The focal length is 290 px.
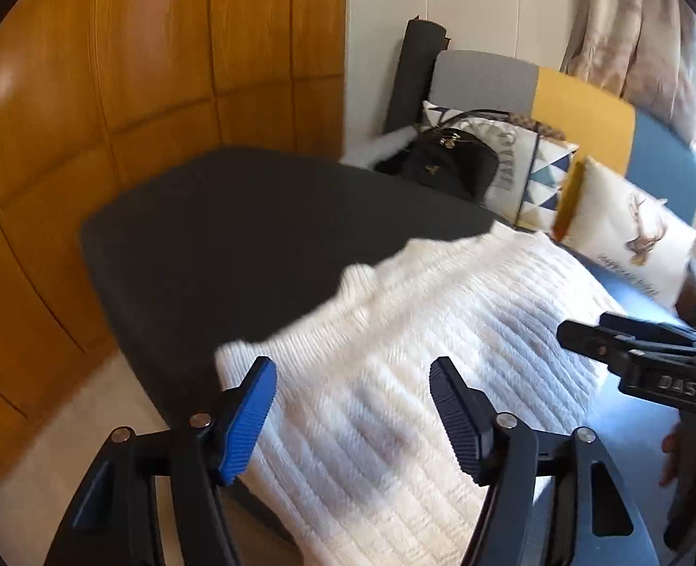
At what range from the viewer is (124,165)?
0.693m

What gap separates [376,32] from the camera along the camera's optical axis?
104.3 cm

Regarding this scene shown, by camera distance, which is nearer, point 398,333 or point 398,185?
point 398,333

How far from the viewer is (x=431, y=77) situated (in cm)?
94.6

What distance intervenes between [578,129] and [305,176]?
34.40 inches

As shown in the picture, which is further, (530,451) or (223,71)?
(223,71)

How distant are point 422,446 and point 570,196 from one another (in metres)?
0.933

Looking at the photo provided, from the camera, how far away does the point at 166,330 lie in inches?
11.88

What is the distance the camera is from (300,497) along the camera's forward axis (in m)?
0.154

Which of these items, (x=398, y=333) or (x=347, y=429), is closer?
(x=347, y=429)

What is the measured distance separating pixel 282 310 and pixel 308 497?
0.673ft

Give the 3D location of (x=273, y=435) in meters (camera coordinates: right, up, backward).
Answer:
(-0.053, -0.107, -0.185)

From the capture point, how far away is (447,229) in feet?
1.433

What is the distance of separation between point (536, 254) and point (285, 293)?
316 mm

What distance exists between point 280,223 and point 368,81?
1237 millimetres

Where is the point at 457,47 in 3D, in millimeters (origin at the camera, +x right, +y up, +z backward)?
(452, 988, -883)

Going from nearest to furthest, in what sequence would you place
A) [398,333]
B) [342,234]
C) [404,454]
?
1. [404,454]
2. [398,333]
3. [342,234]

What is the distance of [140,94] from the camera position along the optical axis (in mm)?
609

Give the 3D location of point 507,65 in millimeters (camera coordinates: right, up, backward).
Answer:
(558, 770, -723)

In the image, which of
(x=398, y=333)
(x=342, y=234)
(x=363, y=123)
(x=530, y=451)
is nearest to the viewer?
(x=530, y=451)

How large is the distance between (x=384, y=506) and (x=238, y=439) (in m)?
0.126

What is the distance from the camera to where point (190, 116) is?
80.8cm

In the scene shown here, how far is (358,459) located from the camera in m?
0.168
